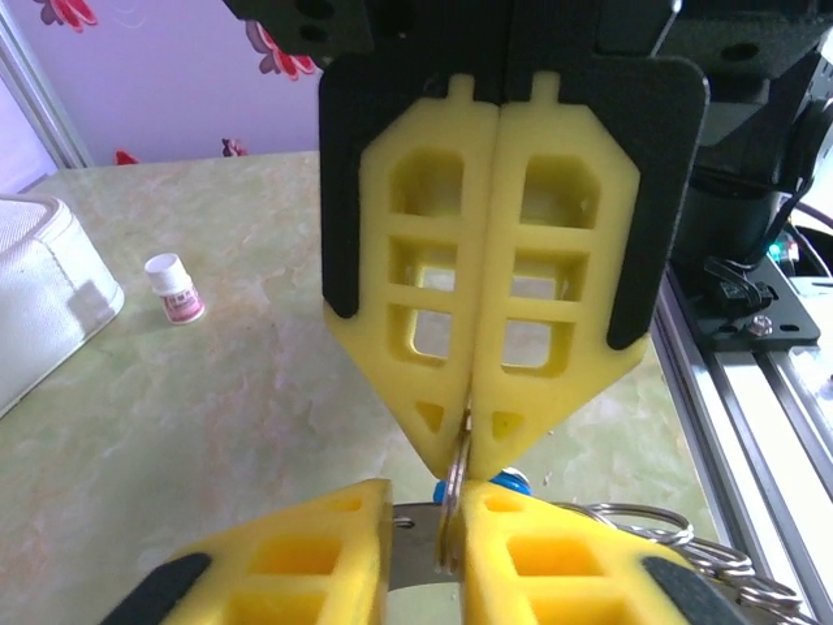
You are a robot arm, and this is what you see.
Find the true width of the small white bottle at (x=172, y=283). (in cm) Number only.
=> 2.6
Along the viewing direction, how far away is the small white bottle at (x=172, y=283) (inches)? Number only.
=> 15.0
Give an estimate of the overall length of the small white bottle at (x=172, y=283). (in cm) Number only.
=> 5.7
